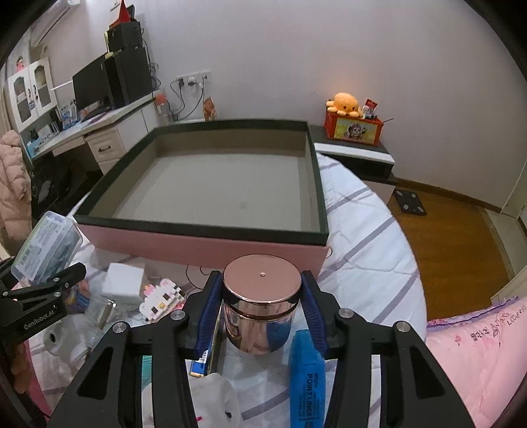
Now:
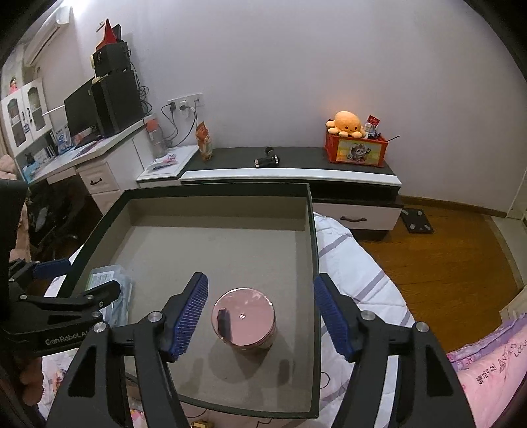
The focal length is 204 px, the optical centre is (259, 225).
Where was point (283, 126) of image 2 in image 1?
[285, 104]
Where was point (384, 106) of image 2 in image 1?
[380, 92]
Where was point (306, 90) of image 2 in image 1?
[309, 72]
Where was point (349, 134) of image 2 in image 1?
[347, 113]
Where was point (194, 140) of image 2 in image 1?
[200, 114]
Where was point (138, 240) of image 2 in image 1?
[164, 165]
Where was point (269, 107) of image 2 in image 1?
[273, 86]
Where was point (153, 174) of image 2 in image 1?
hidden
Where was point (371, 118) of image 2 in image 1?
[368, 101]
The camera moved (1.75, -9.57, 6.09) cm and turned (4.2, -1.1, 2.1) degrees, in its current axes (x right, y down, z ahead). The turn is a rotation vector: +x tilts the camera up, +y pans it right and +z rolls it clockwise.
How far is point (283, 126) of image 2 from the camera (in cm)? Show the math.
Match in image 1: (285, 104)
Lens distortion: too large to triangulate
Estimated depth ≈ 110.0 cm
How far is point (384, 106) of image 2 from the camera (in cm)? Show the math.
Match in image 1: (380, 92)
Lens distortion: too large to triangulate
Estimated depth ≈ 89.1 cm
